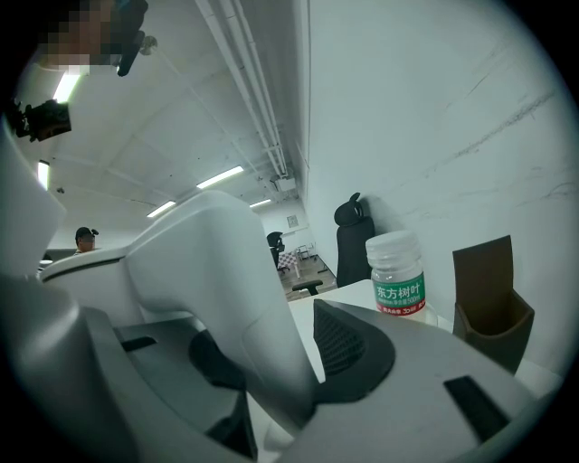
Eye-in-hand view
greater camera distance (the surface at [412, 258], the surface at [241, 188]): The surface at [241, 188].
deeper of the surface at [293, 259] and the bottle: The surface at [293, 259].
